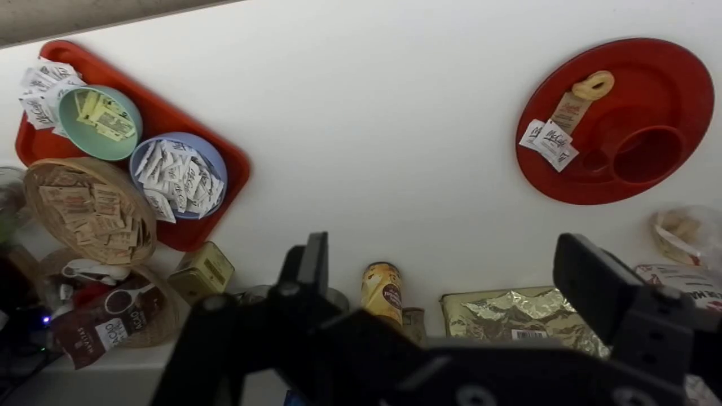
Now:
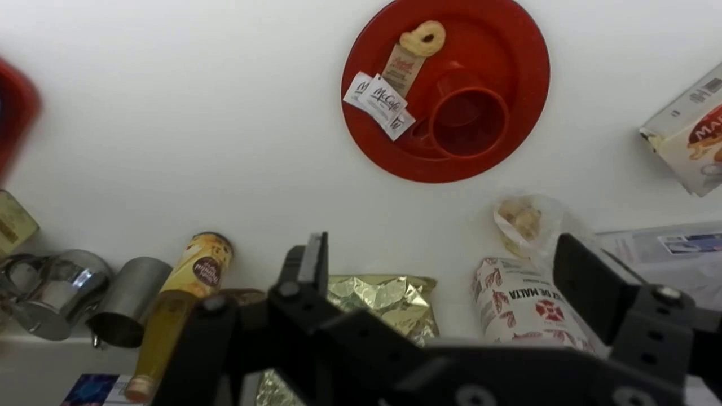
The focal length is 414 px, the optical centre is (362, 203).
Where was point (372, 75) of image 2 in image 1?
[545, 121]
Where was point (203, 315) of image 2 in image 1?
on the gripper
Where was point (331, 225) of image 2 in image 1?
[492, 248]
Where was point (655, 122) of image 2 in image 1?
out of view
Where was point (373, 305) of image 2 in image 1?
[534, 316]
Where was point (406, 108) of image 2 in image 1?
[571, 143]
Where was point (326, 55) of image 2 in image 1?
[503, 108]
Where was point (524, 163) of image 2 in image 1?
[682, 179]
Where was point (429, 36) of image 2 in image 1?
[599, 84]
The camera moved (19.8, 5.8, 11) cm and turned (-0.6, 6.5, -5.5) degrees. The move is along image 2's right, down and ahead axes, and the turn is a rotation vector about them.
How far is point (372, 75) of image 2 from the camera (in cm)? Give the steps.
In image 1: (545, 121)
Lens distortion: small
With the camera's turn undone = (545, 121) rotated by (0.6, -6.5, 5.5) degrees = (498, 135)
Parallax in x = 498 - 372 = 126 px
Pixels from centre = 498 - 362 = 136 px
Depth = (focal length · move right - pixels from centre · move ahead) / parallax = (414 · 19.8 - 136 · 11) / 126 = (8197.2 - 1496) / 126 = 6701.2 / 126 = 53.2 cm
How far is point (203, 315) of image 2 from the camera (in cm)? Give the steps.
In image 1: it moves with the camera, so can't triangulate
Estimated depth ≈ 10.1 cm
